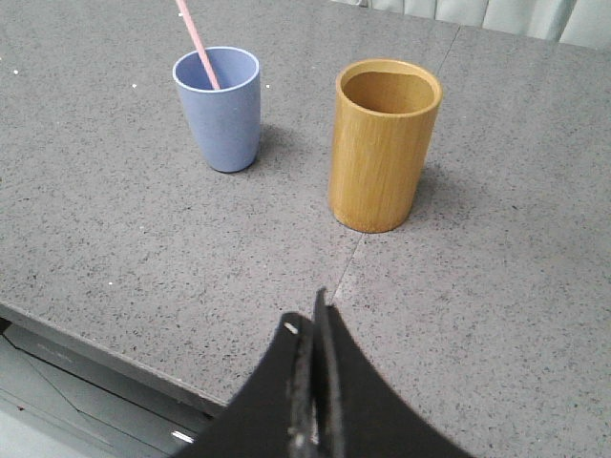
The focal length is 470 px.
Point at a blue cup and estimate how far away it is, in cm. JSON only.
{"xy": [223, 116], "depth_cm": 42.4}
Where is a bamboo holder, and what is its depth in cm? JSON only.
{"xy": [387, 99], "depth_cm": 40.8}
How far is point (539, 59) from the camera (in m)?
0.641
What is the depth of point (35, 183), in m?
0.481
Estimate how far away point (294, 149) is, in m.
0.516
